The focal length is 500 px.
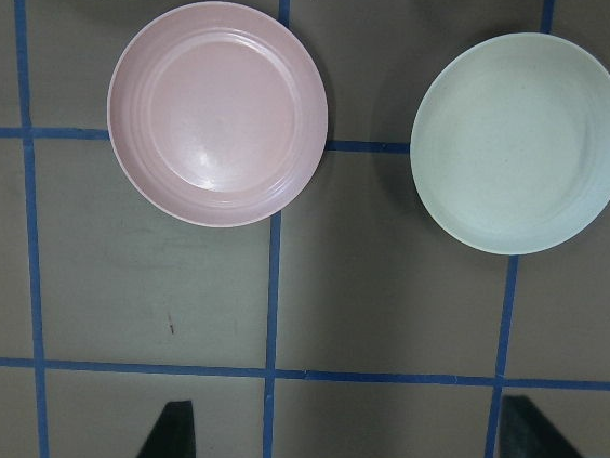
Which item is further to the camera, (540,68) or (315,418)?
(315,418)

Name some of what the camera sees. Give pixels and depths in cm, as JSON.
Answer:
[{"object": "pink plate", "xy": [217, 114], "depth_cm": 47.5}, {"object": "cream plate", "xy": [515, 144], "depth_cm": 47.7}]

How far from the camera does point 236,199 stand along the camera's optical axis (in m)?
0.482

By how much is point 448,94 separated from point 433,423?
13.44 inches

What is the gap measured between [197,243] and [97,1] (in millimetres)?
241

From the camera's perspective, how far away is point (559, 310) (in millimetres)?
515

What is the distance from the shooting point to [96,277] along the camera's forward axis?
19.95 inches

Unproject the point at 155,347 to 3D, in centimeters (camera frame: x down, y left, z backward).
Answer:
(12.2, 15.6, -52.1)

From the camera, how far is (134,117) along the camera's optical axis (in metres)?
0.463

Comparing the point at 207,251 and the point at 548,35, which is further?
the point at 207,251

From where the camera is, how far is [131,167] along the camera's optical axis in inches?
18.25

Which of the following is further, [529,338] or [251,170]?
[529,338]

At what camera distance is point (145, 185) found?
46.9 cm

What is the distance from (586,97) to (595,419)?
339mm

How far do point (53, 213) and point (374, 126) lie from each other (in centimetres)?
32.6

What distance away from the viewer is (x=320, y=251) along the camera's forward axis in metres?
0.504

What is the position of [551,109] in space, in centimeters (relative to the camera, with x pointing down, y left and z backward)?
(-11.2, -23.0, -47.0)

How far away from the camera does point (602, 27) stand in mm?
463
